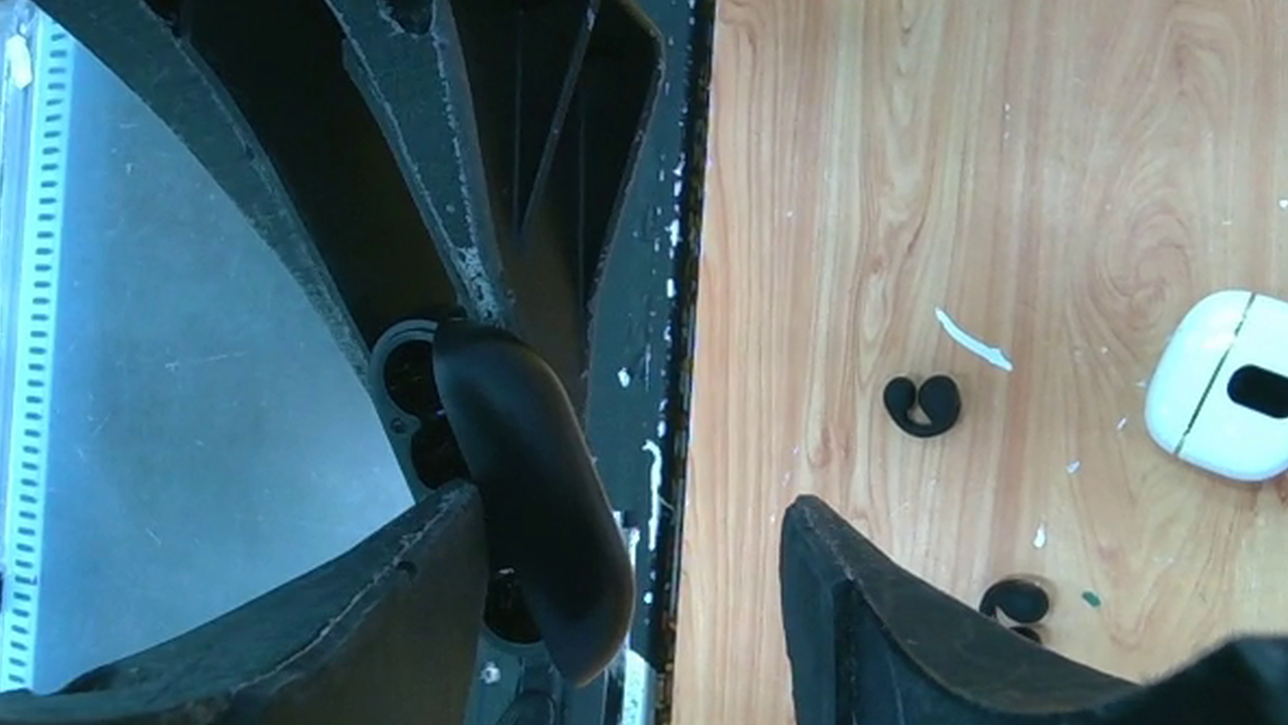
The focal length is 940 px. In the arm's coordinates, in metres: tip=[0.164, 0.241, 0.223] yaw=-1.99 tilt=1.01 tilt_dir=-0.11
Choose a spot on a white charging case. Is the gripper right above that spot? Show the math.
White charging case: at (1252, 366)
Where the gripper would land: (916, 473)
Error right in the picture ≈ 0.103 m
Error up in the picture ≈ 0.032 m
Picture right, in the arm's axes = (cos(yaw), sin(yaw)) = (cos(-1.99), sin(-1.99)) = (-0.407, -0.913)
Picture up, in the arm's axes = (-sin(yaw), cos(yaw)) = (0.913, -0.407)
Move = error right * picture right + error up * picture up = 0.103 * (-0.407, -0.913) + 0.032 * (0.913, -0.407) = (-0.013, -0.107) m
Goal = tip + move = (0.164, 0.241) + (-0.013, -0.107) = (0.151, 0.134) m
Distance to move = sqrt((-0.013)^2 + (-0.107)^2) = 0.108 m
Lined up (within 0.02 m)? 0.108 >= 0.02, so no
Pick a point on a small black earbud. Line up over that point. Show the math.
Small black earbud: at (938, 399)
Where the gripper would land: (916, 473)
Error right in the picture ≈ 0.010 m
Error up in the picture ≈ 0.026 m
Picture right, in the arm's axes = (cos(yaw), sin(yaw)) = (cos(-1.99), sin(-1.99)) = (-0.407, -0.913)
Picture up, in the arm's axes = (-sin(yaw), cos(yaw)) = (0.913, -0.407)
Move = error right * picture right + error up * picture up = 0.010 * (-0.407, -0.913) + 0.026 * (0.913, -0.407) = (0.020, -0.020) m
Goal = tip + move = (0.164, 0.241) + (0.020, -0.020) = (0.184, 0.221) m
Distance to move = sqrt(0.020^2 + (-0.020)^2) = 0.028 m
Already lined up (within 0.02 m)? 0.028 >= 0.02, so no
